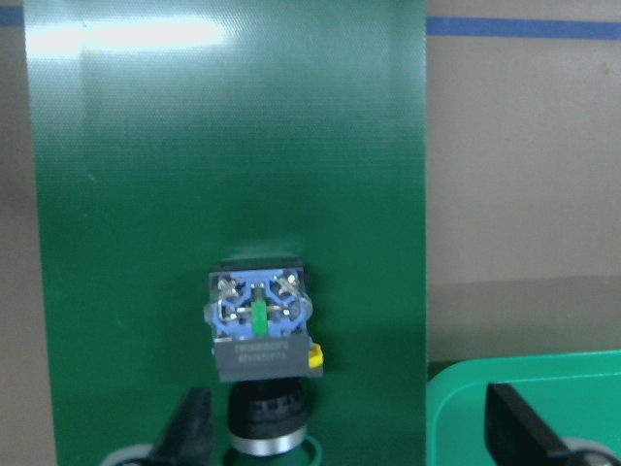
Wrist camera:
the spot at pixel (225, 371) distance to camera - 15.9 centimetres
the spot at pixel (480, 215) z distance from camera - 25.8 centimetres
the spot at pixel (194, 209) / the spot at pixel (225, 371) distance - 6.2 centimetres
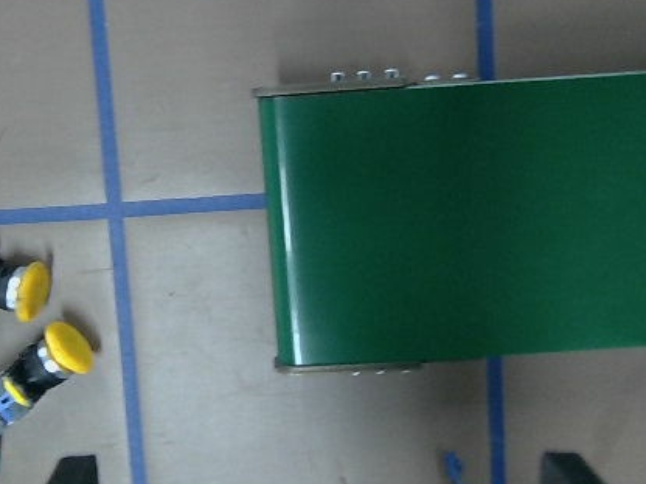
the spot at pixel (452, 174) distance to camera - 39.4 centimetres
the spot at pixel (291, 222) z distance from camera - 39.8 centimetres
the spot at pixel (280, 33) / the spot at pixel (199, 131) distance - 8.0 centimetres
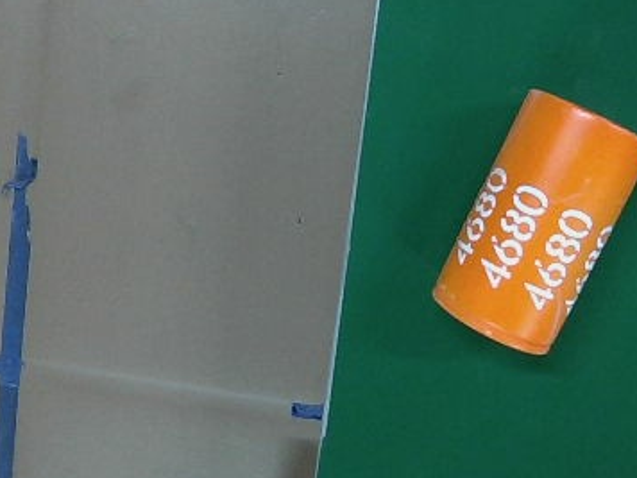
the spot at pixel (616, 444) distance to camera - 30.7 centimetres
the spot at pixel (387, 165) z distance from camera - 29.9 centimetres
the spot at pixel (197, 221) / the spot at pixel (387, 165) distance - 12.5 centimetres
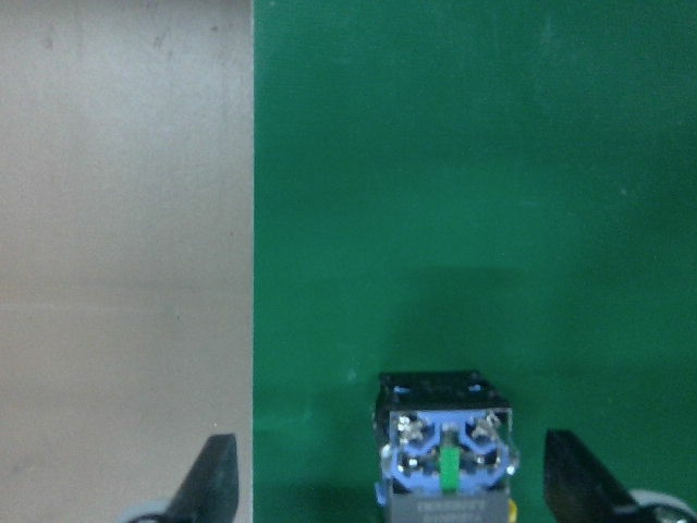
the spot at pixel (673, 483) distance to camera - 16.2 centimetres
the spot at pixel (341, 255) z distance from camera - 15.0 centimetres
the spot at pixel (339, 221) / the spot at pixel (9, 153) distance - 15.2 centimetres
